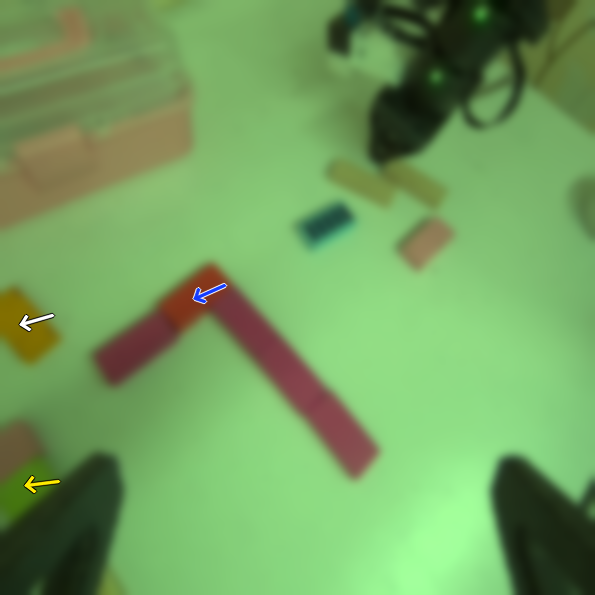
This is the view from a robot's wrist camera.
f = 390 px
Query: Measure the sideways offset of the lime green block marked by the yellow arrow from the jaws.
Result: left by 19.0 centimetres
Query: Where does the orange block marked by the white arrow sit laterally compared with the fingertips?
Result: left by 22.6 centimetres
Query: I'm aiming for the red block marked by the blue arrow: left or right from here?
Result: left
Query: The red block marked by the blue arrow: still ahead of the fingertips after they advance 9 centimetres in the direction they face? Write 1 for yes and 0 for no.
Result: 1
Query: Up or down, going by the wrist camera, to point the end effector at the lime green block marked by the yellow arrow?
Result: down
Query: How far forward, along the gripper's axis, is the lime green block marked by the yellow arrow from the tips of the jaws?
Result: 10.3 centimetres
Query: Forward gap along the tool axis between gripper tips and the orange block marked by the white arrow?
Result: 18.6 centimetres
